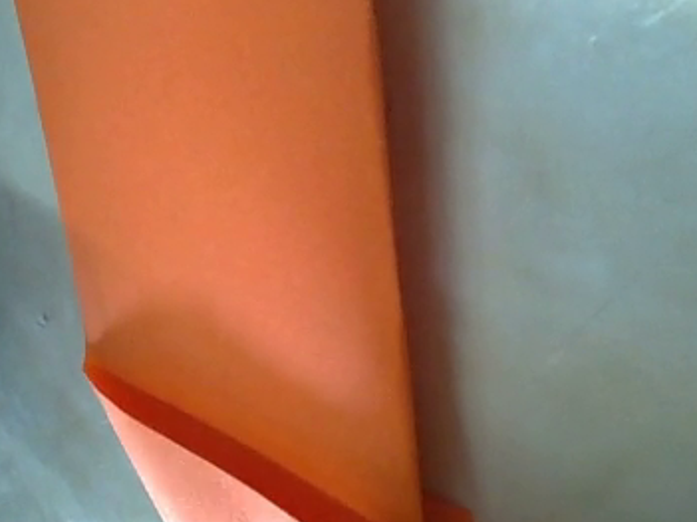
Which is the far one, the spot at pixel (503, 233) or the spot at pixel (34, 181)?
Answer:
The spot at pixel (34, 181).
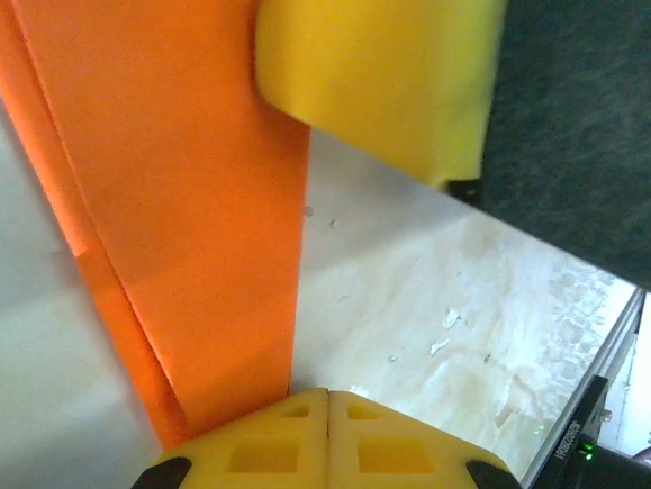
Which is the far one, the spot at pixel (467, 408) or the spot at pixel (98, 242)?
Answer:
The spot at pixel (467, 408).
